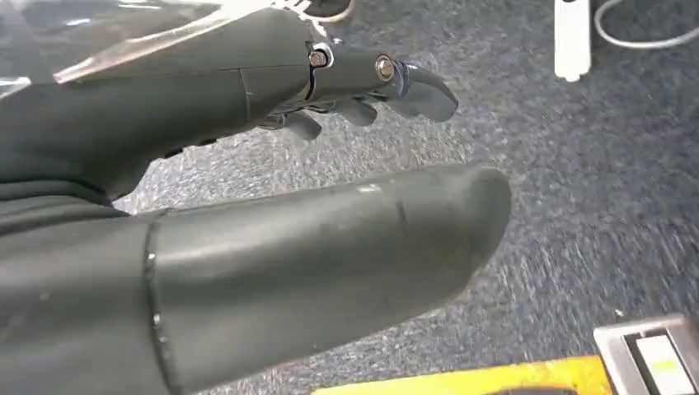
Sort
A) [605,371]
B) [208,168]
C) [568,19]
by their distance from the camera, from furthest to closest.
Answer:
[208,168], [568,19], [605,371]

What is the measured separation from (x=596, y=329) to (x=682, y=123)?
0.37m

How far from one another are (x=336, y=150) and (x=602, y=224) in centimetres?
57.0

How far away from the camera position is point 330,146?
89.1cm

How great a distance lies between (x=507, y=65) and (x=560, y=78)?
110mm

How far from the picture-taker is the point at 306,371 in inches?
28.76

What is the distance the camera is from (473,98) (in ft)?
2.50

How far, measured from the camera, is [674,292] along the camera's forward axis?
0.52 m

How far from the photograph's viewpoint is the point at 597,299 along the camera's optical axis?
553mm

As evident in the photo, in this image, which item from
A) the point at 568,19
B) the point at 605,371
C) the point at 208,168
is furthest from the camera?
the point at 208,168

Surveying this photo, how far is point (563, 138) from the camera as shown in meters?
0.65

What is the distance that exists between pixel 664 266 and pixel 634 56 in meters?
0.39

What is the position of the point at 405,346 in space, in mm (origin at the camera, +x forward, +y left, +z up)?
(661, -94, -277)

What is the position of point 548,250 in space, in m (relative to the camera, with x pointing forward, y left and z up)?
(0.606, -0.333, -0.088)

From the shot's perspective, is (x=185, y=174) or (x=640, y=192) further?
(x=185, y=174)

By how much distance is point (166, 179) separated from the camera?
1143 millimetres

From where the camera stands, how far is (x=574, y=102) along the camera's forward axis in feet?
2.18

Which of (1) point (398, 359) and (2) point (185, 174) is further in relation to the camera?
(2) point (185, 174)

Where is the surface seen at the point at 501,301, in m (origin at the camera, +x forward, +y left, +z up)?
(0.613, -0.254, -0.178)

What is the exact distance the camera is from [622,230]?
0.57m

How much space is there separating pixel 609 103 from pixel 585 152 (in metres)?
0.10

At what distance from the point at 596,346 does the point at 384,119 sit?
59.9 cm
